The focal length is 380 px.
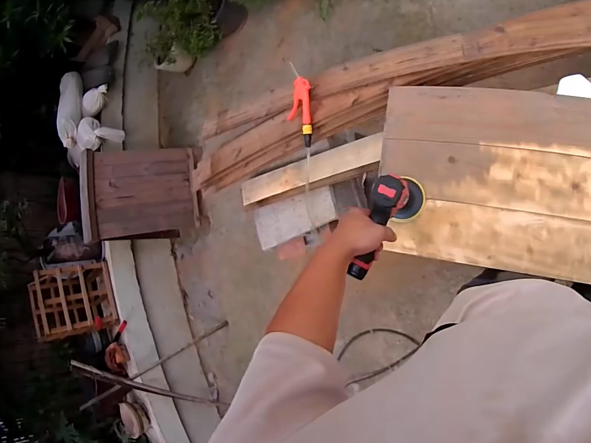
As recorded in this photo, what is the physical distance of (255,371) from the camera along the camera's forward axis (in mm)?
407

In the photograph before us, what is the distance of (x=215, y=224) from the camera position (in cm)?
235.3

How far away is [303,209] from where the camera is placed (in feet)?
3.965

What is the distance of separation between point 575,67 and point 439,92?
0.801m

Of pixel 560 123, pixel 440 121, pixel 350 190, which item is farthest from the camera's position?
pixel 350 190

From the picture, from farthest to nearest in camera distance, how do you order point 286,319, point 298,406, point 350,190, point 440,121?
point 350,190
point 440,121
point 286,319
point 298,406

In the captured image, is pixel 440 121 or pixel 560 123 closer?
pixel 560 123

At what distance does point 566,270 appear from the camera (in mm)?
557

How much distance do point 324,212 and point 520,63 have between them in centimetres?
71.3

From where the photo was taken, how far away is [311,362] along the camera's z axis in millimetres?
417

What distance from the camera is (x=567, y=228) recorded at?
55.6cm

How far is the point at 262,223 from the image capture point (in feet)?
4.433

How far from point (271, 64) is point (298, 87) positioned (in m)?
1.170

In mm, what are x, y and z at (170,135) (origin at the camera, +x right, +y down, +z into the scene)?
(-1048, -677, 2876)

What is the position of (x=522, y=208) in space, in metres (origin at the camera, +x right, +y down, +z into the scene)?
(0.422, -0.029, 0.615)

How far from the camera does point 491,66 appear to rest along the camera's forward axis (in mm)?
736

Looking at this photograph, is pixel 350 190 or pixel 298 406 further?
pixel 350 190

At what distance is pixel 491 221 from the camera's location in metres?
0.654

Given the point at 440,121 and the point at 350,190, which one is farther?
the point at 350,190

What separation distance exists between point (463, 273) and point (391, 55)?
908 millimetres

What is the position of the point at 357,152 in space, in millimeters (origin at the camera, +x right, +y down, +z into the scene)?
(169, -194, 1039)

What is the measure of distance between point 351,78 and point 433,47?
0.728ft

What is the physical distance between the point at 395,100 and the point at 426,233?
0.982 feet
